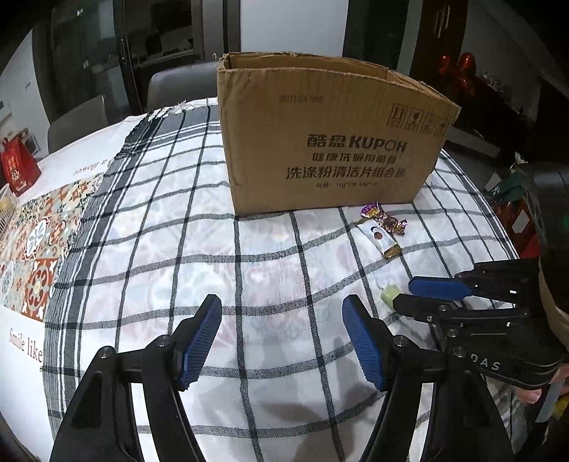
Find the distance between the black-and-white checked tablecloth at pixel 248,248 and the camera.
roughly 21.1 centimetres

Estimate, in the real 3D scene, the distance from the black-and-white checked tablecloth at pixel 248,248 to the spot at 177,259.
roughly 7.4 centimetres

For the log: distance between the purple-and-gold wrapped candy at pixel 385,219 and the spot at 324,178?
roughly 8.6 centimetres

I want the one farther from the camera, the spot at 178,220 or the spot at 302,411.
the spot at 178,220

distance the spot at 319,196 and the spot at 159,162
roughly 26.4 centimetres

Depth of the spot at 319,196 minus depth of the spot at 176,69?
roughly -22.6 centimetres

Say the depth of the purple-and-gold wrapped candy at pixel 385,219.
roughly 22.6 centimetres

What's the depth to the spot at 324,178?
roughly 20.3 centimetres

